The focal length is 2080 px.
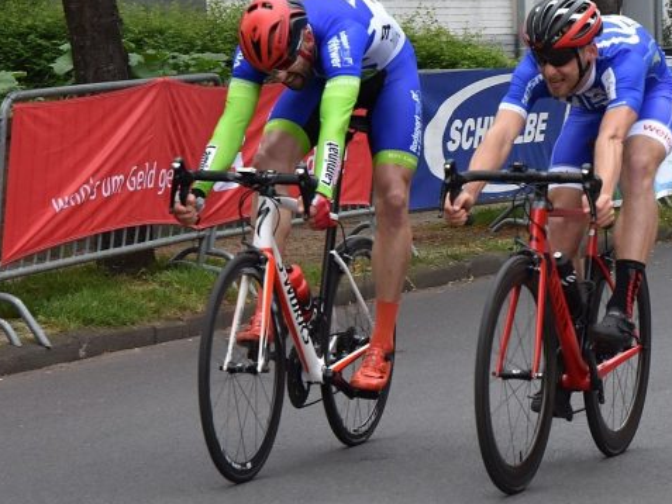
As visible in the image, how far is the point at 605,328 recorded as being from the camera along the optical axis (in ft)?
23.2

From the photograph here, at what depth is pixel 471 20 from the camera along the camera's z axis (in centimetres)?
3325

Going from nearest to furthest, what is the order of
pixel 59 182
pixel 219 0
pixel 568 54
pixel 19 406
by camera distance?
pixel 568 54, pixel 19 406, pixel 59 182, pixel 219 0

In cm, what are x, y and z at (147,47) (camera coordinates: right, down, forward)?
(-167, -181, 1845)

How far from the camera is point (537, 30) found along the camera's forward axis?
703 cm

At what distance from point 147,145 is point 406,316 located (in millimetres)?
1782

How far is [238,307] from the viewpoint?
6.98m

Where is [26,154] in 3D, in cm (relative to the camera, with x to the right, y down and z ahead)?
(-161, -51, 1092)

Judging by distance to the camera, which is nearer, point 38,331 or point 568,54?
point 568,54

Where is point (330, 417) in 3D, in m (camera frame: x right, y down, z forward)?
(-0.02, 0.61, 7.68)

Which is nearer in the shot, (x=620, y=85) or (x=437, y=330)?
(x=620, y=85)

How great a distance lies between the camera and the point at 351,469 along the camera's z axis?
24.2ft

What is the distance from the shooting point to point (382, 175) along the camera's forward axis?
769 centimetres

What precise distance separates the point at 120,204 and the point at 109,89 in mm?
656

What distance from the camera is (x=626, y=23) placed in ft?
24.7

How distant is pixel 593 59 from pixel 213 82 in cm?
596

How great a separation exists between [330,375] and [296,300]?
1.17ft

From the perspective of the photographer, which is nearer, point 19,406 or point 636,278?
point 636,278

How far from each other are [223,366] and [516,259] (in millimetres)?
1060

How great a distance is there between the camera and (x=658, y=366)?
377 inches

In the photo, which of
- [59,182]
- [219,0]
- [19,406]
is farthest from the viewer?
[219,0]

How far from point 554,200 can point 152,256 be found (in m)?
5.64

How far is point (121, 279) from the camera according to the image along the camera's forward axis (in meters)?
12.3
